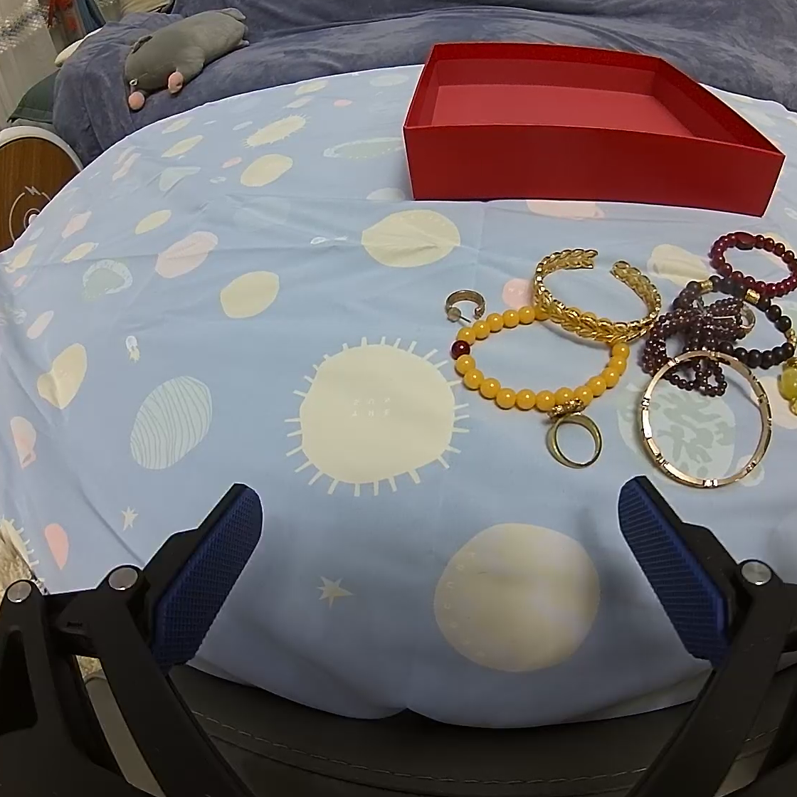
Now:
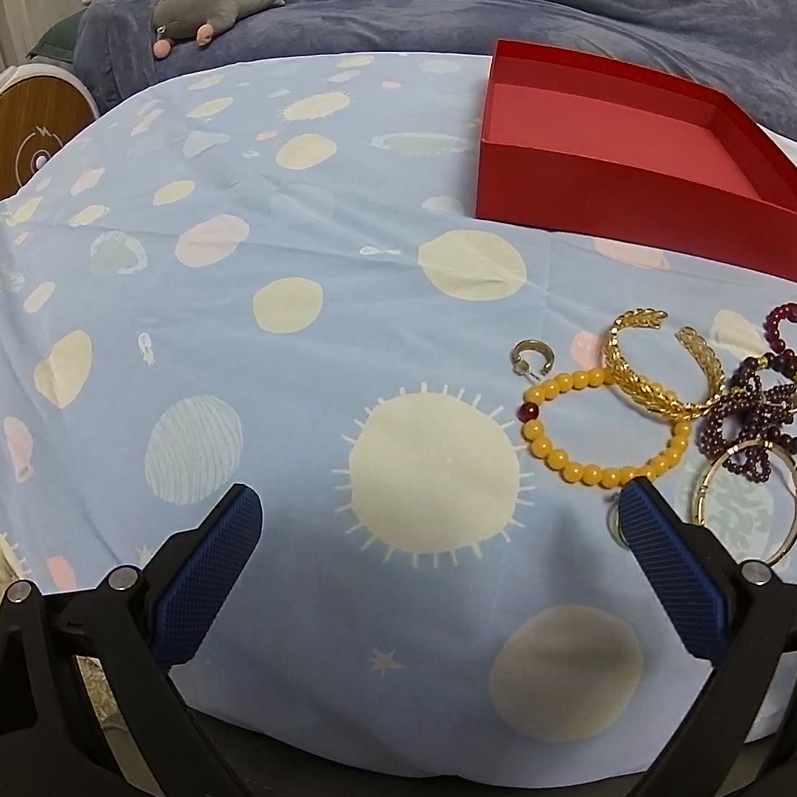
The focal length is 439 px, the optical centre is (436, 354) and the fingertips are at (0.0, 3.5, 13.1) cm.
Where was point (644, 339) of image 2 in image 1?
[578, 279]
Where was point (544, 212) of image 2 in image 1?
[476, 184]
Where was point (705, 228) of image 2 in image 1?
[638, 174]
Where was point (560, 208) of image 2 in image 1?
[490, 178]
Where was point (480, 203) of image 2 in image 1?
[415, 185]
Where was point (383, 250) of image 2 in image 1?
[330, 238]
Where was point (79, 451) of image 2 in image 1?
[76, 440]
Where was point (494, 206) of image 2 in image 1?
[427, 185]
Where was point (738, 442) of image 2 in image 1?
[681, 356]
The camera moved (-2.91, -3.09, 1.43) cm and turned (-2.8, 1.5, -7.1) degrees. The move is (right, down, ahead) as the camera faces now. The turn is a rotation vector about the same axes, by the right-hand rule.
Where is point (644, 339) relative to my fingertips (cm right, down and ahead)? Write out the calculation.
Match in image 1: (578, 279)
Lens distortion: too large to triangulate
Depth: about 18.5 cm
Right of the camera: about 9.5 cm
Down from the camera: about -0.7 cm
From the fingertips = (right, down, depth) - fingertips = (9.5, -0.7, 18.5) - (0.0, 3.5, 13.1) = (9.5, -4.2, 5.4) cm
Between the fingers? no
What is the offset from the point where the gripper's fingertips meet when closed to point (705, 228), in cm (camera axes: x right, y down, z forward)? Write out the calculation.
Match in image 1: (638, 174)
Lens distortion: too large to triangulate
Depth: about 20.4 cm
Right of the camera: about 15.0 cm
Down from the camera: about -7.1 cm
From the fingertips = (right, down, depth) - fingertips = (15.0, -7.1, 20.4) - (0.0, 3.5, 13.1) = (15.0, -10.6, 7.3) cm
Between the fingers? no
